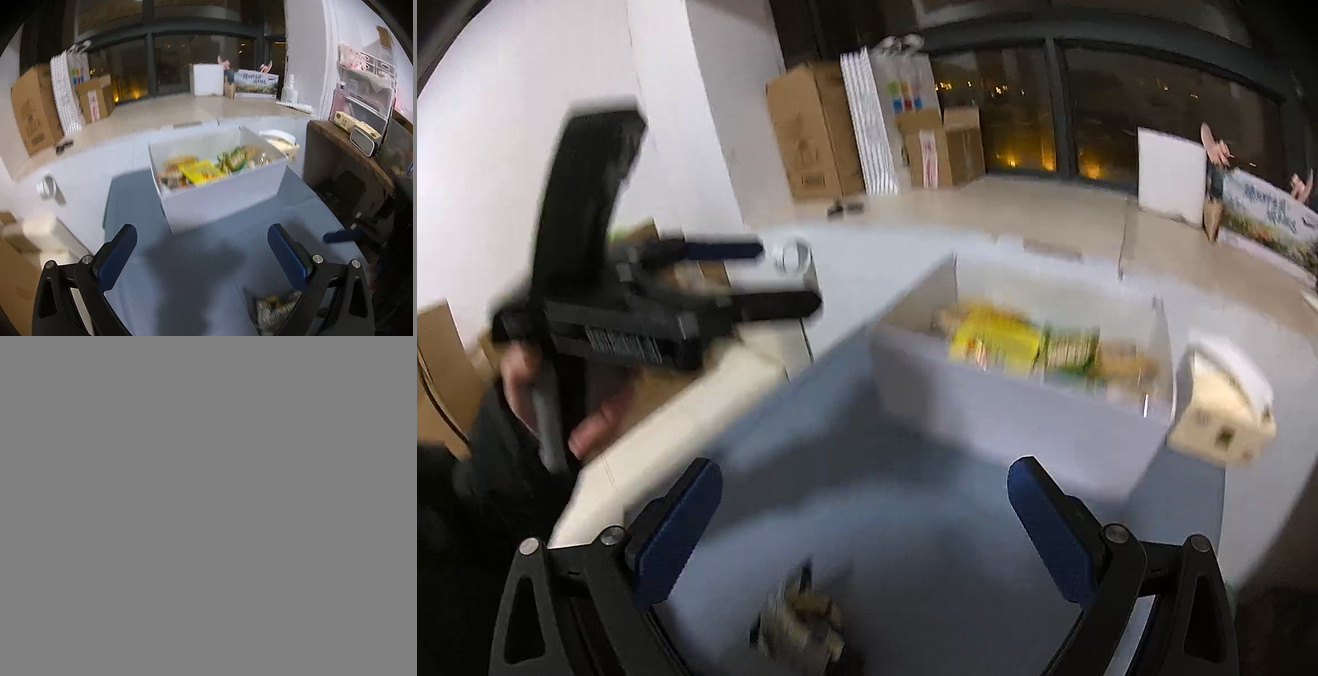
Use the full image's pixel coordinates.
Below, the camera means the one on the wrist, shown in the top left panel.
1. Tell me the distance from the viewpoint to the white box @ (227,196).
30.6 cm.
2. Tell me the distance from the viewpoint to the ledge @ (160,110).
58.5 cm.
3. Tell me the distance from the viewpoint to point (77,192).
45.8 cm.
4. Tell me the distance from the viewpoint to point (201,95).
75.7 cm.
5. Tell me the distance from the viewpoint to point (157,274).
24.9 cm.
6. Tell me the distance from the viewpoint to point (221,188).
28.4 cm.
